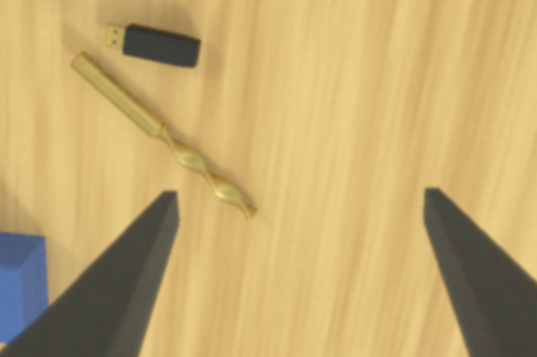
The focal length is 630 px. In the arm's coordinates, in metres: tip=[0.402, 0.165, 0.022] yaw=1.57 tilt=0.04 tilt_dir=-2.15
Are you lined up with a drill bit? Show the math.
Drill bit: at (156, 128)
Spot straight below the gripper: (306, 92)
Offset right in the picture ≈ -0.055 m
Offset up in the picture ≈ -0.012 m
Picture right, in the arm's axes = (cos(yaw), sin(yaw)) = (cos(1.57), sin(1.57)) = (0.001, 1.000)
Picture up, in the arm's axes = (-sin(yaw), cos(yaw)) = (-1.000, 0.001)
Move = offset right × picture right + offset up × picture up = -0.055 × (0.001, 1.000) + (-0.012) × (-1.000, 0.001) = (0.012, -0.055) m
Goal = tip + move = (0.402, 0.165) + (0.012, -0.055) = (0.414, 0.110) m
Distance to move = √(0.012² + (-0.055)²) = 0.056 m
Lined up (within 0.02 m)? 0.056 ≥ 0.02, so no
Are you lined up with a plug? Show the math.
Plug: at (155, 44)
Spot straight below the gripper: (306, 92)
Offset right in the picture ≈ -0.052 m
Offset up in the picture ≈ 0.020 m
Picture right, in the arm's axes = (cos(yaw), sin(yaw)) = (cos(1.57), sin(1.57)) = (0.001, 1.000)
Picture up, in the arm's axes = (-sin(yaw), cos(yaw)) = (-1.000, 0.001)
Move = offset right × picture right + offset up × picture up = -0.052 × (0.001, 1.000) + 0.020 × (-1.000, 0.001) = (-0.020, -0.052) m
Goal = tip + move = (0.402, 0.165) + (-0.020, -0.052) = (0.382, 0.113) m
Distance to move = √((-0.020)² + (-0.052)²) = 0.056 m
Lined up (within 0.02 m)? 0.056 ≥ 0.02, so no
